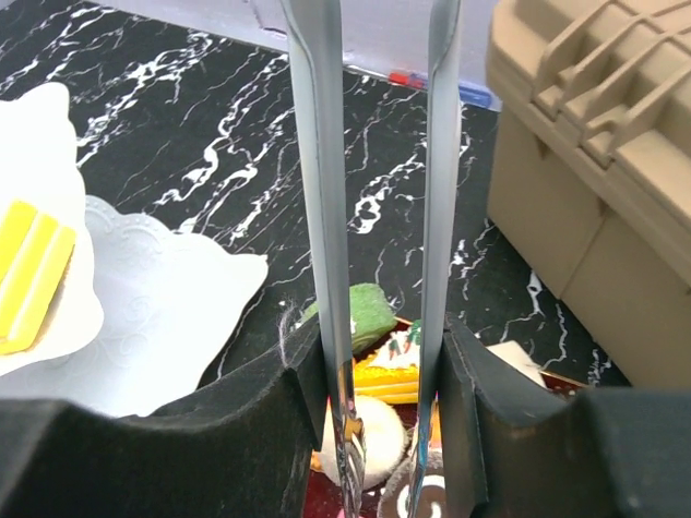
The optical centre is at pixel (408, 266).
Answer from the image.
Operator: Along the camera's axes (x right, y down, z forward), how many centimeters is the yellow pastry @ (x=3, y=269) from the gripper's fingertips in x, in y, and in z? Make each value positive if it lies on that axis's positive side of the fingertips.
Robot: (-16.9, -1.6, 5.6)
